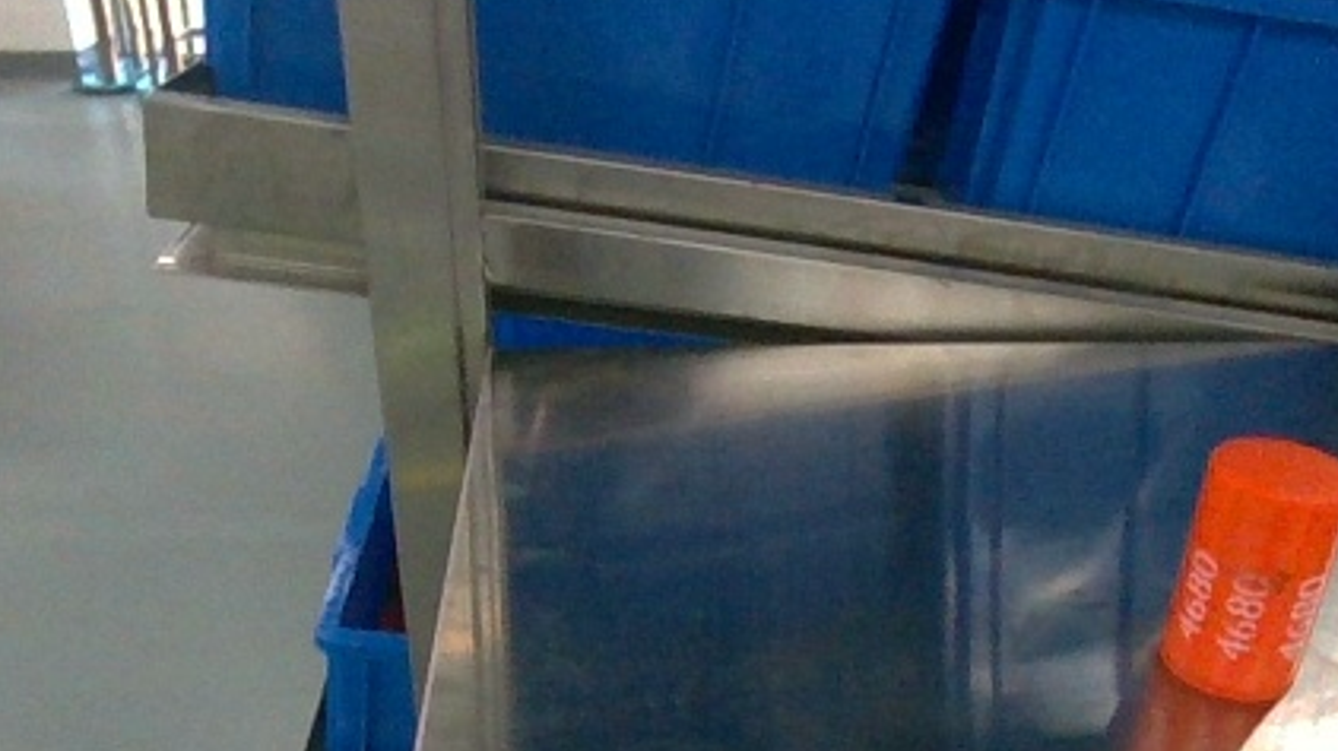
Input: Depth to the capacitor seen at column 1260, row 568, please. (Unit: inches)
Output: 16.8 in
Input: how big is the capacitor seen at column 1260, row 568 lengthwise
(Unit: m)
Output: 0.094 m
